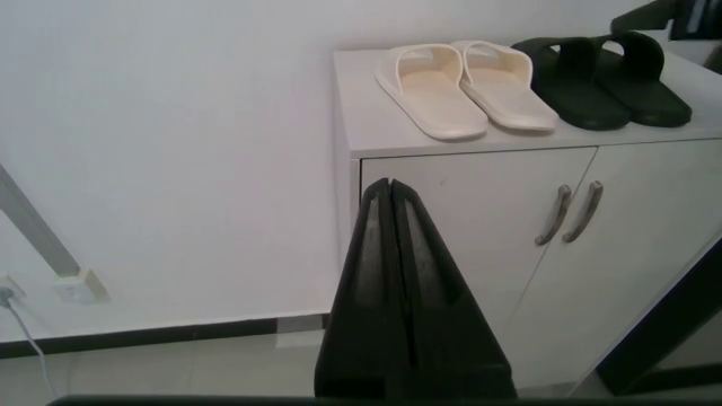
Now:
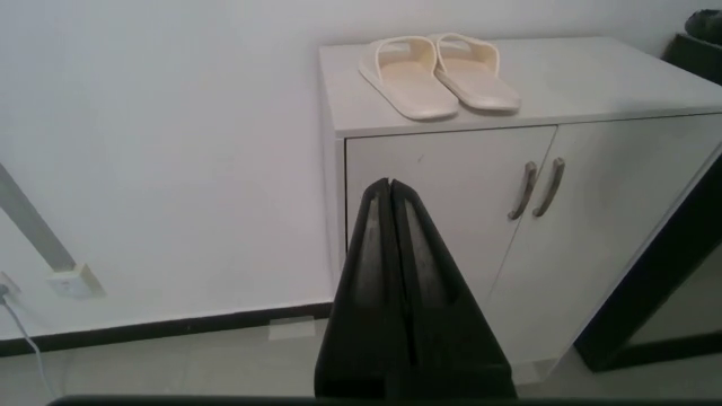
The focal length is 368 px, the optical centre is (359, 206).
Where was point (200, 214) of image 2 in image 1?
[206, 222]
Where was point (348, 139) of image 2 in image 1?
[364, 159]
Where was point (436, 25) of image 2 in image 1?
[459, 29]
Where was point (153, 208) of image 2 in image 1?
[159, 214]
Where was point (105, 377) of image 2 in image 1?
[109, 382]
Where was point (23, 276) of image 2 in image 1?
[27, 280]
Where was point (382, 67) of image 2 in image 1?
[403, 77]
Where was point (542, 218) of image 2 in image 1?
[572, 244]
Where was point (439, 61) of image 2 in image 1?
[465, 72]
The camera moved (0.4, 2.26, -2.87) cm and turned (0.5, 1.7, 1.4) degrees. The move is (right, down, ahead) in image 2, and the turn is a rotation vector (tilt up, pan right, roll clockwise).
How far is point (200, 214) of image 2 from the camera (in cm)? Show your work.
Match in image 1: (206, 222)
Lens distortion: small
Corrected for the turn = (206, 222) rotated by (-0.5, -1.7, -1.4) degrees = (193, 229)
Disparity in y = 229 - 214 = 15 px
Pixels from centre = 229 - 206 = 23 px
Depth = (focal length × move down - pixels from centre × move ahead) / disparity = (368 × 2.26 - 23 × (-2.87)) / 15 = (831.68 - (-66.01)) / 15 = 897.69 / 15 = 59.8 cm
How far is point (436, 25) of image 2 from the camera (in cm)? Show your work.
Match in image 1: (459, 29)
Lens distortion: small
Corrected for the turn = (459, 29) rotated by (-0.5, -1.7, -1.4) degrees = (443, 32)
Disparity in x = 443 - 436 = 7 px, too small to triangulate
Depth ≈ 48.4 cm
